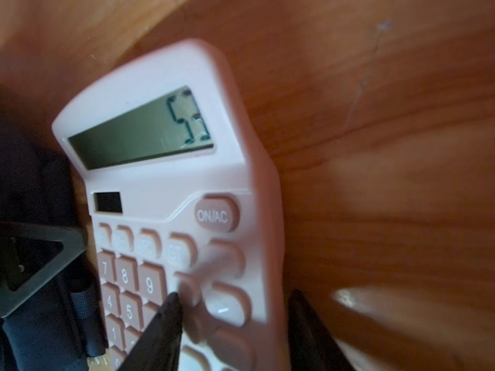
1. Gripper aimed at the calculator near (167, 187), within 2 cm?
No
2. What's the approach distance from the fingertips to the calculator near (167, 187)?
1.6 cm
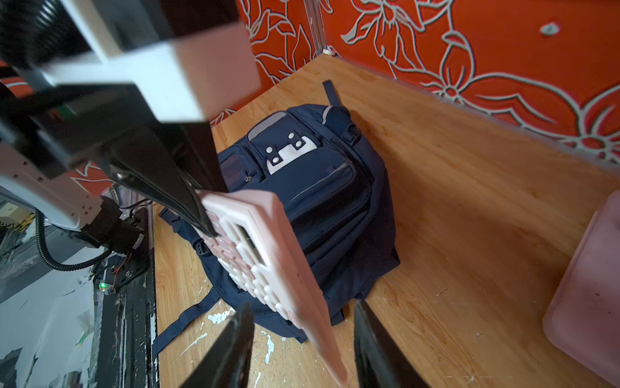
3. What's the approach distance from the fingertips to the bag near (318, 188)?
23.4 cm
